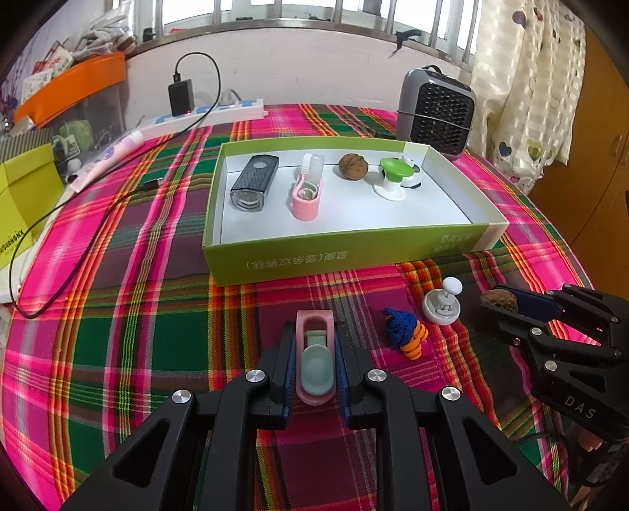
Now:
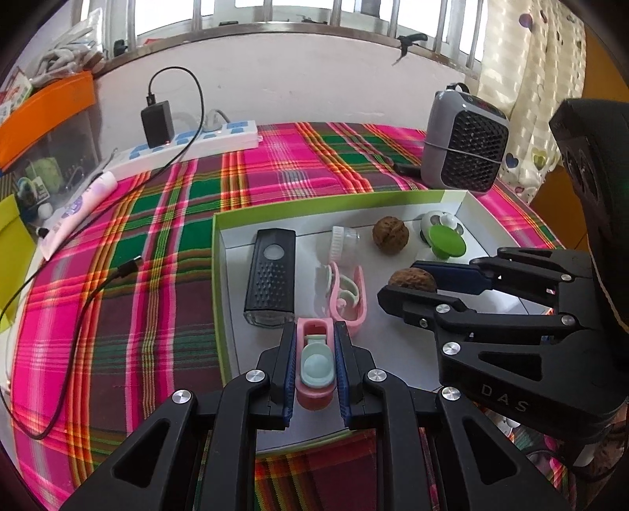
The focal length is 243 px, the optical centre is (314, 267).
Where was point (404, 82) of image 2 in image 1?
[399, 73]
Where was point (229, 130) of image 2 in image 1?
[241, 105]
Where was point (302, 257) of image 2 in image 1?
[283, 177]
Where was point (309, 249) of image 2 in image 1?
[290, 173]
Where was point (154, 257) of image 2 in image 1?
[172, 180]
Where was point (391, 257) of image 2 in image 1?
[352, 181]
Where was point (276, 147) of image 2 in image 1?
[278, 119]
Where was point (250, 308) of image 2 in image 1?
[235, 188]
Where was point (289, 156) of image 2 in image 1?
[288, 125]
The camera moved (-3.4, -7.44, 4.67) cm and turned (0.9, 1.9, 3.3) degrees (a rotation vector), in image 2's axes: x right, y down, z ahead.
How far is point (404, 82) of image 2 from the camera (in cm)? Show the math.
Same point in image 1: (399, 73)
Lens distortion: too large to triangulate
Depth by eye ≈ 42.3 cm
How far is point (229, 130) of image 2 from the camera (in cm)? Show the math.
Same point in image 1: (241, 105)
Lens distortion: too large to triangulate
Depth by eye ≈ 30.1 cm
